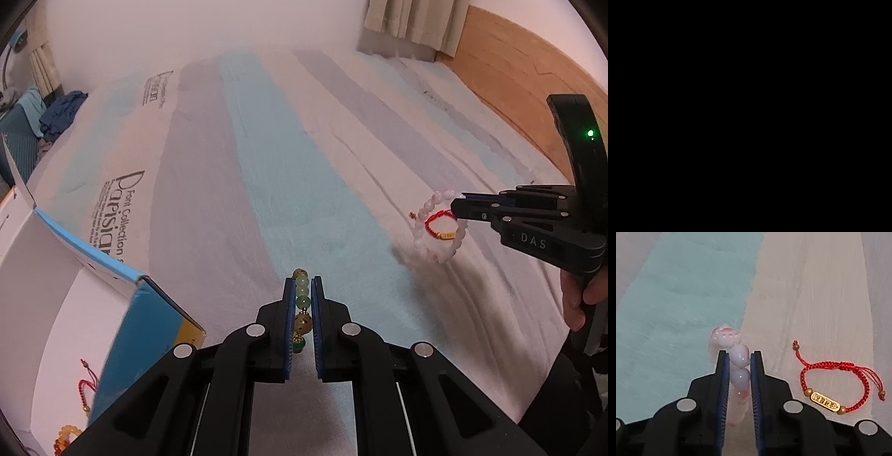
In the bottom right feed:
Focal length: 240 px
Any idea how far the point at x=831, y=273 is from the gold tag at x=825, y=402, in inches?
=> ~6.5 in.
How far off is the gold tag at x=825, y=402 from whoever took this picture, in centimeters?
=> ~21.6 cm.
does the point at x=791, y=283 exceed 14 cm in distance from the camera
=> Yes.
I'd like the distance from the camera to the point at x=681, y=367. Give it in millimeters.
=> ~231 mm.
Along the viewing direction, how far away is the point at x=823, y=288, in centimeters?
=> ~28.0 cm.
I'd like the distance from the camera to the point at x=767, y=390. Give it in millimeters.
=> ~97 mm.
